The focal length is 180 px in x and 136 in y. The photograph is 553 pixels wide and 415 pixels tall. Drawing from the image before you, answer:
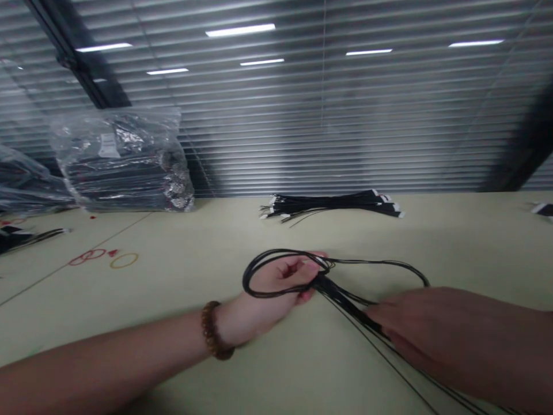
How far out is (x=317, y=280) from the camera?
212 mm

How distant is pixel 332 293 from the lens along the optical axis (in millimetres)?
203

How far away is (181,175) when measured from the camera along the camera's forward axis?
1.618 ft

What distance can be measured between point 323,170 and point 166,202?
45.8 centimetres

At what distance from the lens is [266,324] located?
0.182m

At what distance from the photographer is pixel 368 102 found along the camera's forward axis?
421 millimetres

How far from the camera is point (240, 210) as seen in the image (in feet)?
1.629

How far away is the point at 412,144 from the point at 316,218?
0.369 metres

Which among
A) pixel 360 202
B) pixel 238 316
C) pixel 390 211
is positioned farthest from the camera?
pixel 360 202

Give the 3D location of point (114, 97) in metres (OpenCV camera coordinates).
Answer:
(-0.383, -0.345, 0.456)

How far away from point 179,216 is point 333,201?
42.1 centimetres

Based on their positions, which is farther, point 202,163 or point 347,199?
point 202,163

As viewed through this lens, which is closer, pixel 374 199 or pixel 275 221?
pixel 275 221

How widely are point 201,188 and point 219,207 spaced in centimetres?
16.8

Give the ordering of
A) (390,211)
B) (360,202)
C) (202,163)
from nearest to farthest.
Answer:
1. (390,211)
2. (360,202)
3. (202,163)

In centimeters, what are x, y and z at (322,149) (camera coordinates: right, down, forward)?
(12.8, -21.2, 50.2)

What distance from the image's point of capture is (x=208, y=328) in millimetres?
164

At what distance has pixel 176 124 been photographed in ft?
1.483

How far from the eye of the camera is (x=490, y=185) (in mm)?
498

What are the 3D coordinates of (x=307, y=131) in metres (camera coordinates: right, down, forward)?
(0.081, -0.262, 0.476)

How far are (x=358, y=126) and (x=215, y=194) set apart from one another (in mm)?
516

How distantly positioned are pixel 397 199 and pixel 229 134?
1.702 feet
